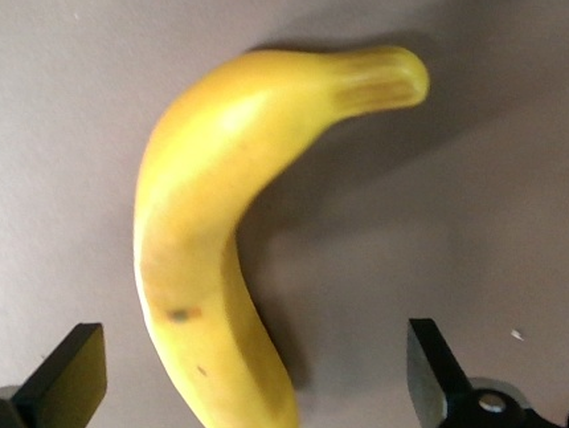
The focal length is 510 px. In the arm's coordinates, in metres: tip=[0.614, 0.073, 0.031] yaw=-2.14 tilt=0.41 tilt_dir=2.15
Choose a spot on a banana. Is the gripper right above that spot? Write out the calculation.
Banana: pixel (228, 253)
Where the gripper would land: (282, 254)
Error right in the picture: about -0.013 m
Error up in the picture: about 0.020 m
Picture right, in the arm's axes = (cos(yaw), sin(yaw)) = (cos(-2.14), sin(-2.14)) = (-0.539, -0.842)
Picture up, in the arm's axes = (-sin(yaw), cos(yaw)) = (0.842, -0.539)
Move = error right * picture right + error up * picture up = -0.013 * (-0.539, -0.842) + 0.020 * (0.842, -0.539) = (0.024, 0.000) m
New position = tip + move = (0.614, 0.073) + (0.024, 0.000) = (0.638, 0.073) m
Distance to move = sqrt(0.024^2 + 0.000^2) = 0.024 m
Lined up (within 0.02 m)? 0.024 >= 0.02, so no
